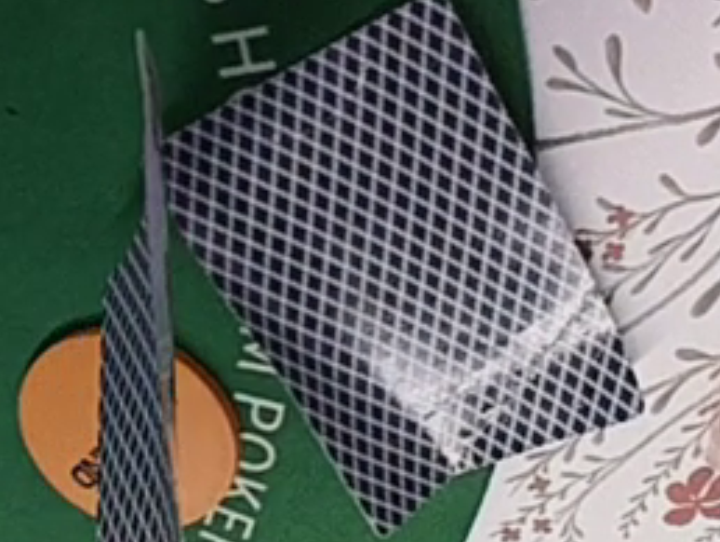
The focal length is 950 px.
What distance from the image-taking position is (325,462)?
0.191 m

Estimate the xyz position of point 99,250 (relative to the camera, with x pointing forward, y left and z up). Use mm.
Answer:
(180, 50, 4)

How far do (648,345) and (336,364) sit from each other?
0.058 metres

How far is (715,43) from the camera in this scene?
0.493 feet

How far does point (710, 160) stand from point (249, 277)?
8.4 cm

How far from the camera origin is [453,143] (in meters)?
0.158

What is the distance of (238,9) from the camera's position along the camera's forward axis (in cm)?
15.8

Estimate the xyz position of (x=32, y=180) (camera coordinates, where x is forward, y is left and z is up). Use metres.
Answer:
(0.176, 0.063, 0.017)

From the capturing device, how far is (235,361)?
184 millimetres

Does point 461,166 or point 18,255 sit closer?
point 461,166

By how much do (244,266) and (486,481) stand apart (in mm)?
66

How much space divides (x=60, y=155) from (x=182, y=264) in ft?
0.103

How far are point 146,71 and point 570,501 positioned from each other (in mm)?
118

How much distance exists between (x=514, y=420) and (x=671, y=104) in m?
0.064

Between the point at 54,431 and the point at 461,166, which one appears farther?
the point at 54,431

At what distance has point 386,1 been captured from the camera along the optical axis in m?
0.154

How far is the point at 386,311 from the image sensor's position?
0.573ft

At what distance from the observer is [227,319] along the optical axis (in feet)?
0.593

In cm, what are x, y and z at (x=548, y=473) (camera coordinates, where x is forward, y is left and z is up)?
(18.7, -3.8, -4.1)

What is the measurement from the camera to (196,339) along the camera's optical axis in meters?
0.183
